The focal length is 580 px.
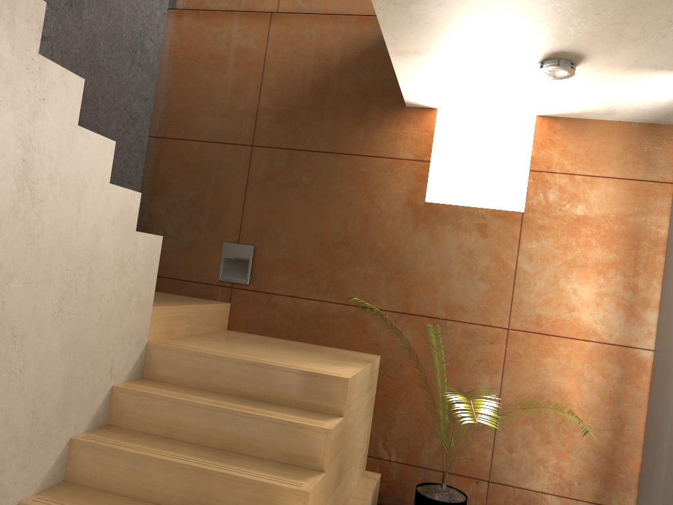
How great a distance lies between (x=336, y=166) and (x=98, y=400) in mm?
2028

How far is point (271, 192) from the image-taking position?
12.8ft

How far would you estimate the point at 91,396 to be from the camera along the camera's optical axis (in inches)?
100

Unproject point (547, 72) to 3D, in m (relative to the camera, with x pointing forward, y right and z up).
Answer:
(2.80, 1.01, 0.86)

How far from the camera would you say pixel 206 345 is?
3101mm

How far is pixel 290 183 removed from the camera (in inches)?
153

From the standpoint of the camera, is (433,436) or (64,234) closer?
(64,234)

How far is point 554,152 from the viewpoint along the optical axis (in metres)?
3.53

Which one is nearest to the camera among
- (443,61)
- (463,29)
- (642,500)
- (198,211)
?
(463,29)

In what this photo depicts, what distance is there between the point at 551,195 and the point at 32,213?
279 cm

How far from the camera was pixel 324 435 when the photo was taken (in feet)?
8.06

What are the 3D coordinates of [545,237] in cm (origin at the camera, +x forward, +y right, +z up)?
(351, 126, 9)

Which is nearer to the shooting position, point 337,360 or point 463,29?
point 463,29

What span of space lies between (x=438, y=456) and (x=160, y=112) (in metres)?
2.97

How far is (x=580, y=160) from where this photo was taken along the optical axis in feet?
11.5

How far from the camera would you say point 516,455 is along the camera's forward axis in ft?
11.3

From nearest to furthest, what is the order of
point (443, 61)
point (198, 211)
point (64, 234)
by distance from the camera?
point (64, 234)
point (443, 61)
point (198, 211)

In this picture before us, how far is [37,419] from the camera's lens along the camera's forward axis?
2.23 m

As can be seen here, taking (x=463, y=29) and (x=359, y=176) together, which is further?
(x=359, y=176)

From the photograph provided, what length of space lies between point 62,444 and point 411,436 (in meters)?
2.03

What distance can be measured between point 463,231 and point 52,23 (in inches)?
103

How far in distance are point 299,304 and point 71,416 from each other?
5.46 feet

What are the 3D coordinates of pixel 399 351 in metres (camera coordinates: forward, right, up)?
(3.65, 0.39, -0.62)
